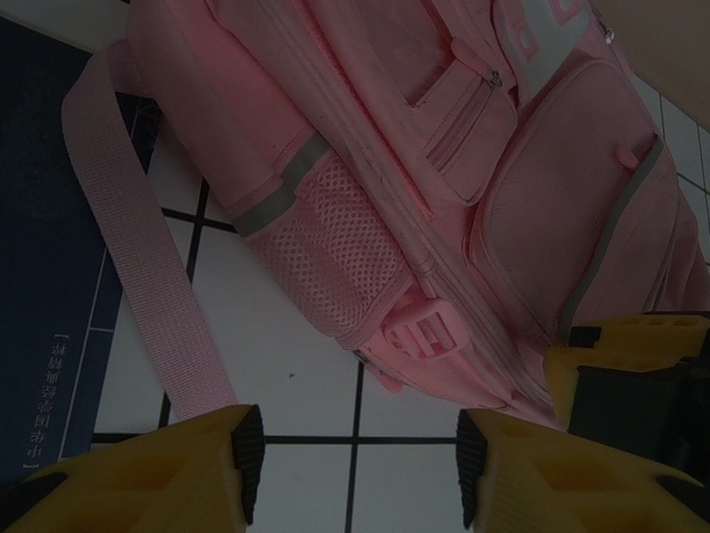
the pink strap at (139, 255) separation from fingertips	14.1 centimeters
